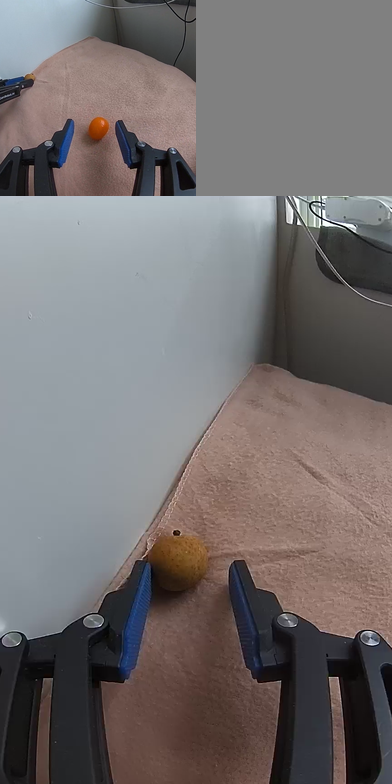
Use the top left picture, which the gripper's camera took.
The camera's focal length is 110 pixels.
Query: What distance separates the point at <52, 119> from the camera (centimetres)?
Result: approx. 16.6 centimetres
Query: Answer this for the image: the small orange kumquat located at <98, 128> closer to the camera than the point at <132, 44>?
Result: yes
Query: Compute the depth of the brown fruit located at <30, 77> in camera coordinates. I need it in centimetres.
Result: approx. 23.7 centimetres
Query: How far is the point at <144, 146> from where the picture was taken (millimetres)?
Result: approx. 72 millimetres
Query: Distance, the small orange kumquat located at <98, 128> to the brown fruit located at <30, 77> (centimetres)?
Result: approx. 21.9 centimetres
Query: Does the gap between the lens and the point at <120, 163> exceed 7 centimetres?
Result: yes
